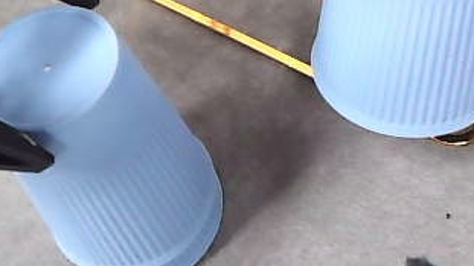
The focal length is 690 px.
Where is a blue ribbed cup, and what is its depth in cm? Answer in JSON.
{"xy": [128, 196], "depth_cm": 26.6}
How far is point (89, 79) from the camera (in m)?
0.232
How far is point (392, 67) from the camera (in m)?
0.260
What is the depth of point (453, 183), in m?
0.314
